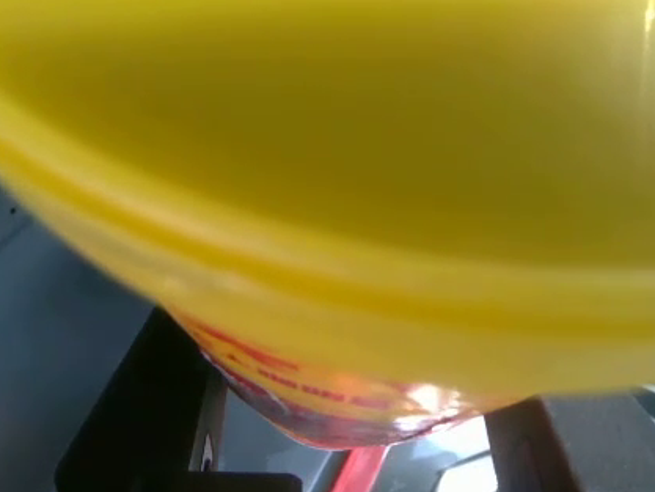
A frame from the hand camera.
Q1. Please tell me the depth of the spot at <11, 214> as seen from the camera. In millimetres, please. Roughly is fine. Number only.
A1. 378

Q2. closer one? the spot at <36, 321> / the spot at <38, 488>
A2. spot at <38, 488>

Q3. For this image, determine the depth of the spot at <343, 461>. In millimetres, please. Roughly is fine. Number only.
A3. 313

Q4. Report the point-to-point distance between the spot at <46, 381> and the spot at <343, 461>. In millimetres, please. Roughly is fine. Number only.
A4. 196

